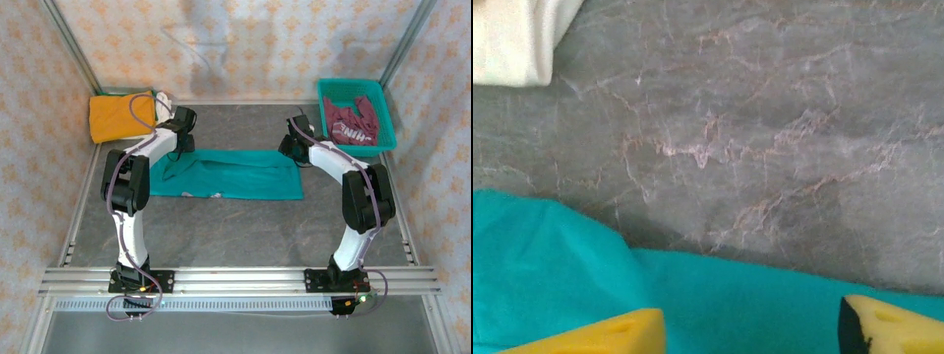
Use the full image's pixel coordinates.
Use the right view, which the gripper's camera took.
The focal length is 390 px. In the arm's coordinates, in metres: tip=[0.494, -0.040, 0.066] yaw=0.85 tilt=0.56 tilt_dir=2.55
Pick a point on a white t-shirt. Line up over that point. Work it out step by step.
White t-shirt: at (504, 25)
Going straight down, the gripper lands at: (760, 292)
Offset right in the image ≈ -0.096 m
Offset up in the image ≈ 0.098 m
Image right, in the arm's axes = (cos(yaw), sin(yaw)) = (cos(0.85), sin(0.85)) = (0.660, 0.751)
Image up, in the arm's axes = (-sin(yaw), cos(yaw)) = (-0.751, 0.660)
Move = offset right × image right + offset up × image up = -0.096 × (0.660, 0.751) + 0.098 × (-0.751, 0.660) = (-0.137, -0.007) m
New position = tip + move = (0.494, -0.040) + (-0.137, -0.007) = (0.357, -0.047) m
Length of the move = √((-0.137)² + (-0.007)²) = 0.137 m
Lined up before the move (within 0.02 m)? 0.137 ≥ 0.02, so no
